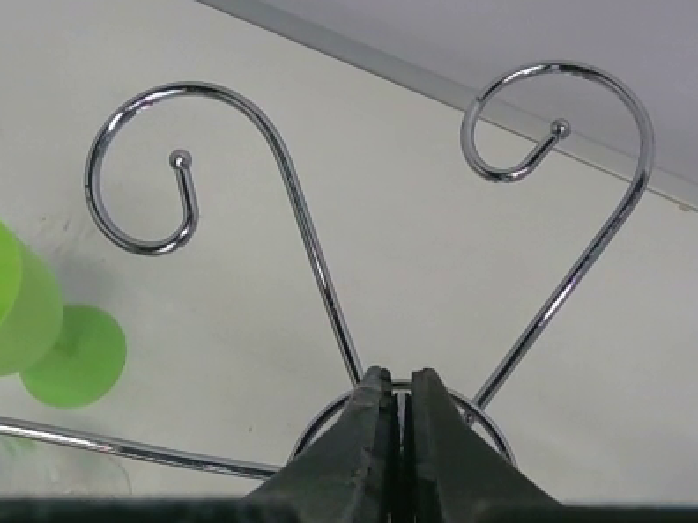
Prompt: what is distance of the point at (34, 113) to the camera
(Unit: mm)
Response: 580 mm.

Prompt: Is the point at (670, 85) set back farther from the camera than the point at (83, 161)?
Response: No.

Prompt: What's the camera depth reading for the point at (203, 242), in mm?
Response: 538 mm.

Prompt: How far is the point at (203, 381) from me, looking through this camera, in mm?
Response: 499 mm.

Prompt: Does the point at (515, 492) appear deeper in the image than the point at (272, 164)?
Response: No.

Prompt: what's the real distance the point at (515, 492) to the point at (83, 161)
(Unit: mm)
Response: 546 mm.

Prompt: If you stretched a string from the point at (34, 113) straight to the point at (203, 242), how long would it be, in mm?
Response: 181 mm.

Prompt: Measure the point at (203, 381) to the point at (272, 164), straight line. (Unit: mm)
Response: 180 mm.

